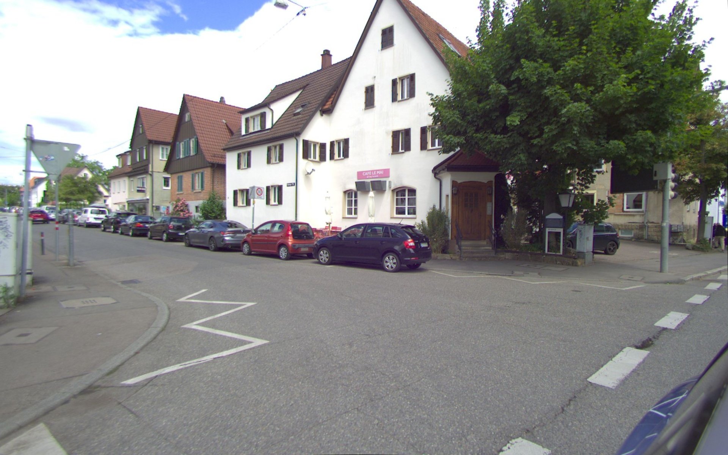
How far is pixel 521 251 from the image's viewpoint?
14.5 metres

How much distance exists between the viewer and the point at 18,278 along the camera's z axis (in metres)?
6.53

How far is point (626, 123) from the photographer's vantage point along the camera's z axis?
998 cm

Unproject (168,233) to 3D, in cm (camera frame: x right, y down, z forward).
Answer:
(-1063, 57, 2103)

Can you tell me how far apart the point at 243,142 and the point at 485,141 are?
17257 mm

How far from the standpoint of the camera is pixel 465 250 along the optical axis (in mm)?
14889

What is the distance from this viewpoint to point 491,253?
48.3 ft

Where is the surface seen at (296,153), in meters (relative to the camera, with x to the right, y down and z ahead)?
(-3.50, -3.73, 21.04)

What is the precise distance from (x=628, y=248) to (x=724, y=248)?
8845mm

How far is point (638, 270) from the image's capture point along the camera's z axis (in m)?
11.7

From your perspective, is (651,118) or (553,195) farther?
(553,195)

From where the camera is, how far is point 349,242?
12.2 meters

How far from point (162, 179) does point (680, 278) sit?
41174 mm

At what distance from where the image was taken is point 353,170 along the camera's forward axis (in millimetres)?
20504

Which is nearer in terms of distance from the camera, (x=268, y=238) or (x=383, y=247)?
(x=383, y=247)

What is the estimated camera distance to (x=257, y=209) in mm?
23754

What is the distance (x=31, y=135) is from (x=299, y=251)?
8465 mm

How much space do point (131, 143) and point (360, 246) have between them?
130ft

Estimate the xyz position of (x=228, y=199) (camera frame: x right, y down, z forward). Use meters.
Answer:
(-9.15, -1.60, 26.32)

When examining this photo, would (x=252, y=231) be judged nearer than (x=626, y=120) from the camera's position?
No

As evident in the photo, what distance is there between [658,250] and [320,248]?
749 inches

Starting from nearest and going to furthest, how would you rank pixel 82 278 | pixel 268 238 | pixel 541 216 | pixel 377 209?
pixel 82 278 < pixel 268 238 < pixel 541 216 < pixel 377 209

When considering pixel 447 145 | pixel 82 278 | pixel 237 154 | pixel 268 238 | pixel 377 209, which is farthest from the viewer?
pixel 237 154
